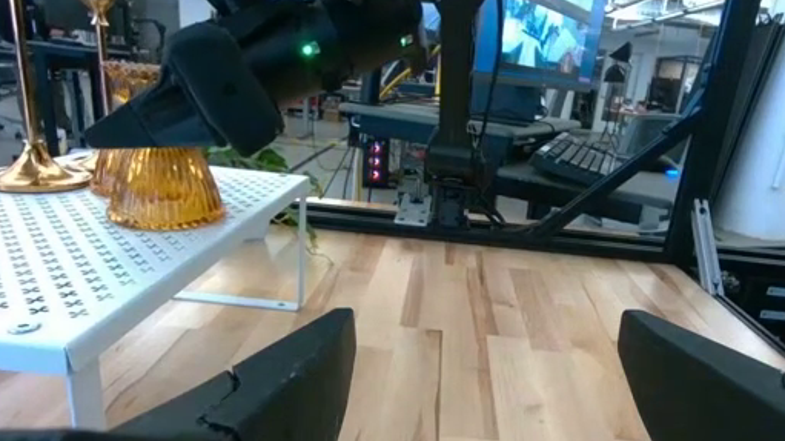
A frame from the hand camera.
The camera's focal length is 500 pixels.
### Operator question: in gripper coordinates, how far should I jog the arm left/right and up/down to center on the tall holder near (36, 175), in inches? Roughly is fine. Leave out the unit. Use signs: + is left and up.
[13, -1]

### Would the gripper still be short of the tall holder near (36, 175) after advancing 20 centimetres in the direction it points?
yes

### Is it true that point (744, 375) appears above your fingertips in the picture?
no

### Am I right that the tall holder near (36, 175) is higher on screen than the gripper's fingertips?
yes

